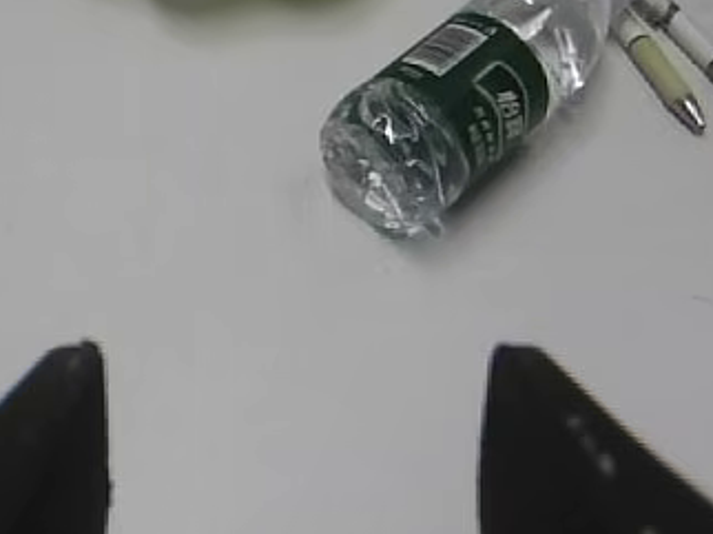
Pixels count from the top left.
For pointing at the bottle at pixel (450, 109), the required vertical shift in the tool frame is down.
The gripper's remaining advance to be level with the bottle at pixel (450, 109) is 28.6 cm.
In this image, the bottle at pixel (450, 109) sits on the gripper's right.
